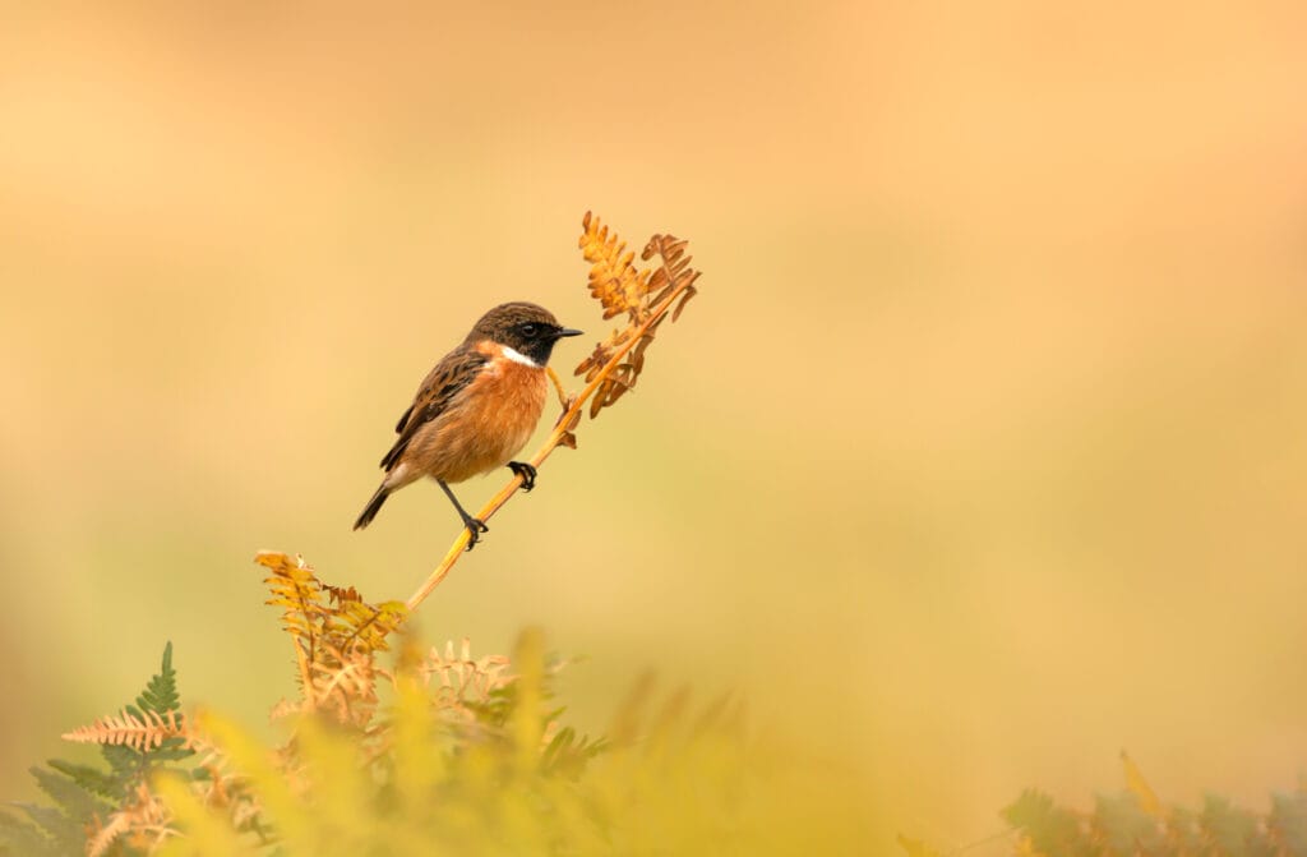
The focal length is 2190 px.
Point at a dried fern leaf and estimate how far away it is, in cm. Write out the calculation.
Position in the image: (129, 731)
Endpoints: (63, 735), (183, 727)
Span in the image = √((183 - 63)² + (735 - 727)²) = 120 px
True span ≈ 4.4 cm
Distance from the camera = focal length · true span / span in the image = 2190 · 4.4 / 120 = 80.3 cm
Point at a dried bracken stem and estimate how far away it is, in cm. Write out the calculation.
Position in the image: (615, 363)
Endpoints: (412, 609), (683, 242)
Span in the image = √((683 - 412)² + (609 - 242)²) = 456 px
True span ≈ 18.5 cm
Distance from the camera = focal length · true span / span in the image = 2190 · 18.5 / 456 = 88.8 cm
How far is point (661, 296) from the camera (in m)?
0.891
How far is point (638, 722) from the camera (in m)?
0.791
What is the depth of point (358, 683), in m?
0.800
